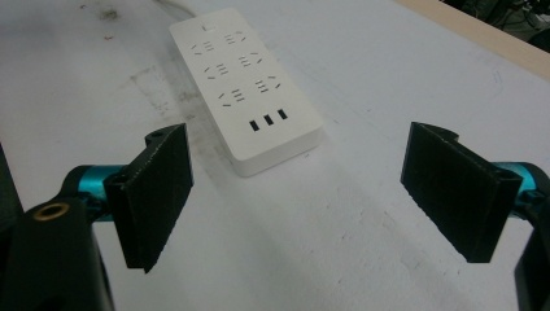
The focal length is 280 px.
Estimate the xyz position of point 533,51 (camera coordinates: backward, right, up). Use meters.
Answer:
(-0.344, 0.318, 0.128)

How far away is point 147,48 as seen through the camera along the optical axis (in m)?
0.35

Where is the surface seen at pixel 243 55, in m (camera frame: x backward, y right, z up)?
(-0.300, -0.033, 0.107)

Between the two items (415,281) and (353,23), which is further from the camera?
(353,23)

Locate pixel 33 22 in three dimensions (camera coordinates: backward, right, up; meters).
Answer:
(-0.390, -0.335, 0.184)

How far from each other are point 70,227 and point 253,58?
265 millimetres

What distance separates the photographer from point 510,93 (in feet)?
0.99

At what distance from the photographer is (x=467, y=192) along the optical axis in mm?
80

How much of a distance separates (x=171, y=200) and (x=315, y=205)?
0.536 feet

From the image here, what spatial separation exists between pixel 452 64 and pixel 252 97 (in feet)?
0.80

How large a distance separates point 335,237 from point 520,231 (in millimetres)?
148

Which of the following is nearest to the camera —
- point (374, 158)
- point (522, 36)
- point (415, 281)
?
point (415, 281)

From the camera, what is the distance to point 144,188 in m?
0.08

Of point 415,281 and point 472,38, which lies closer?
point 415,281

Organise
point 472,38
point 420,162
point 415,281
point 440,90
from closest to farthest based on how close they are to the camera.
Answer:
point 420,162
point 415,281
point 440,90
point 472,38

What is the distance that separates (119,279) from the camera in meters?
0.21

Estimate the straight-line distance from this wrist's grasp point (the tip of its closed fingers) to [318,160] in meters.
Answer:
0.15

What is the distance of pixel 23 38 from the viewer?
0.37m

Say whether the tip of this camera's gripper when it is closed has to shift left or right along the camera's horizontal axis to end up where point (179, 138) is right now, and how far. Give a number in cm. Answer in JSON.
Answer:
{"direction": "left", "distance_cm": 4.3}

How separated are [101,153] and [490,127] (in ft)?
1.26

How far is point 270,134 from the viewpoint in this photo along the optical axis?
24.3 cm

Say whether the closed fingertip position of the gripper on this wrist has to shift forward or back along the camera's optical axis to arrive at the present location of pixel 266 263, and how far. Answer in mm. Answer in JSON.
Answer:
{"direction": "forward", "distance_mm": 101}

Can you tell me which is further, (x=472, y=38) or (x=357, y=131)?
(x=472, y=38)

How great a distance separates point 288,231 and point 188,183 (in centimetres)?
13.4

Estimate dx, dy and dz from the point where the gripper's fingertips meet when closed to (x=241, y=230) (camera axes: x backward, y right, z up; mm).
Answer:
(-116, -35, -54)

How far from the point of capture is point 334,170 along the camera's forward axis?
0.26 m

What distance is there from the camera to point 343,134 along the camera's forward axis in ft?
0.91
